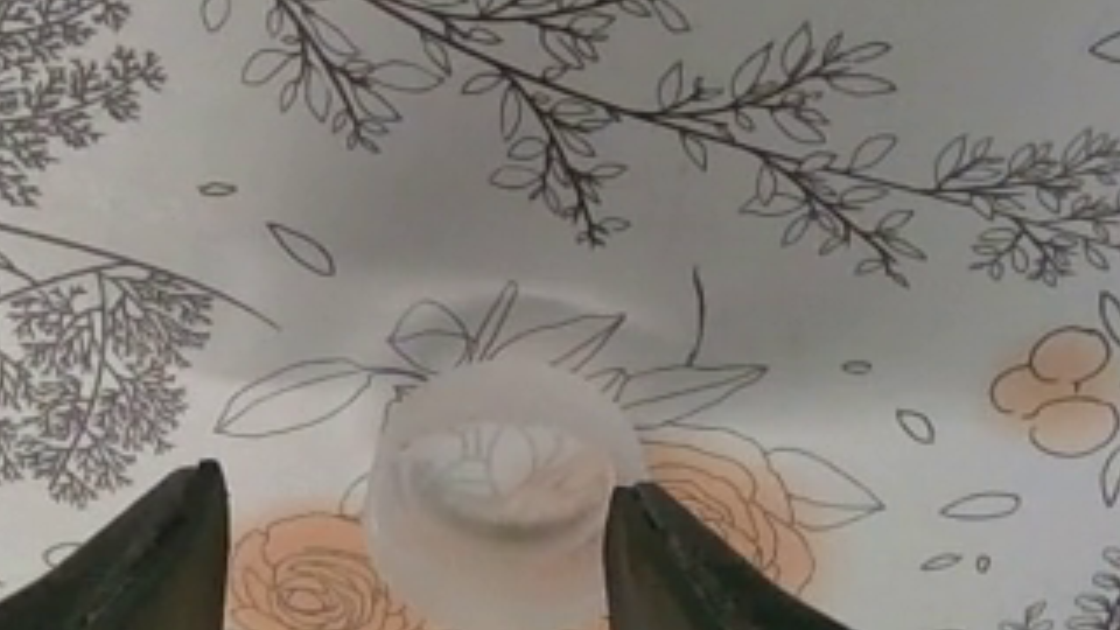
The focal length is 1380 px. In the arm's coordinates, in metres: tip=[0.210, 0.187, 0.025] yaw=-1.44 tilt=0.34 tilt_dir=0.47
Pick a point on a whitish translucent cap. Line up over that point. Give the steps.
Whitish translucent cap: pixel (505, 456)
Where the gripper would land: (430, 424)
Error right in the picture ≈ 0.009 m
Error up in the picture ≈ -0.004 m
Picture right, in the arm's axes = (cos(yaw), sin(yaw)) = (cos(-1.44), sin(-1.44)) = (0.130, -0.991)
Picture up, in the arm's axes = (-sin(yaw), cos(yaw)) = (0.991, 0.130)
Move = error right * picture right + error up * picture up = 0.009 * (0.130, -0.991) + (-0.004) * (0.991, 0.130) = (-0.003, -0.009) m
Goal = tip + move = (0.210, 0.187) + (-0.003, -0.009) = (0.207, 0.178) m
Distance to move = sqrt((-0.003)^2 + (-0.009)^2) = 0.009 m
Lined up to begin with (within 0.02 m)? 0.009 < 0.02, so yes
